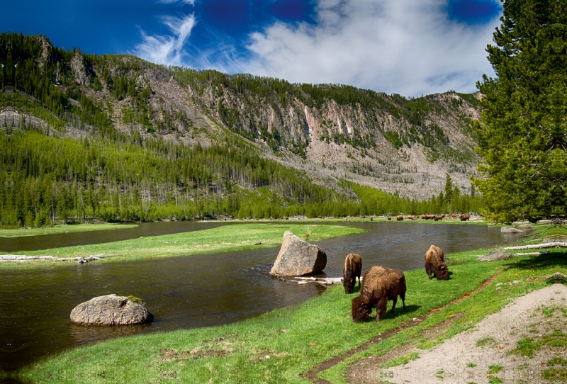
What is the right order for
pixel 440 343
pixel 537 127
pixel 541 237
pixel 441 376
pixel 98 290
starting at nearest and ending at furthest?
pixel 441 376, pixel 440 343, pixel 537 127, pixel 98 290, pixel 541 237

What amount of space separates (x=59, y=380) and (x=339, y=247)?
1833 inches

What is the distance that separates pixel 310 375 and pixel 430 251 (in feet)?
61.9

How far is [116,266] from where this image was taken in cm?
4072

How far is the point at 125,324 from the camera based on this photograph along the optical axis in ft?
66.7

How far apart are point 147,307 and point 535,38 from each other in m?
35.2

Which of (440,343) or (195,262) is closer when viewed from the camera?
(440,343)

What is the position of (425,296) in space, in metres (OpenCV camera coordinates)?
(9.53, 7.01, 22.23)

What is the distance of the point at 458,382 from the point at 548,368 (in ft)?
8.21

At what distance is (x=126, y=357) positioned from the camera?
14469 mm

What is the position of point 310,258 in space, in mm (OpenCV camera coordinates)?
(2755, 6870, 34375)

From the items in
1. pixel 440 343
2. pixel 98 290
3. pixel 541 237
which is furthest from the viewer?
pixel 541 237

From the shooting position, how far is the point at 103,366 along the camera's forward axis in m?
13.7

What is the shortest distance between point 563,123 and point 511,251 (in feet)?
78.1

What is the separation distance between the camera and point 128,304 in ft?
68.9

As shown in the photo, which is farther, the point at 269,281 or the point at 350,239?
the point at 350,239

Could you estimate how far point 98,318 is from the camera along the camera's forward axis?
66.4 feet

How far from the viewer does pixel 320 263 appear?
1378 inches

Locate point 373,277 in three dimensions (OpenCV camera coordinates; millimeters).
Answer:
(4901, 4632, 17984)

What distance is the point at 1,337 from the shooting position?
1814 cm

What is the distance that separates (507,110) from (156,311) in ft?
100

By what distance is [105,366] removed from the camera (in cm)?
1368

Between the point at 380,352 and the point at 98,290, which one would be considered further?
the point at 98,290
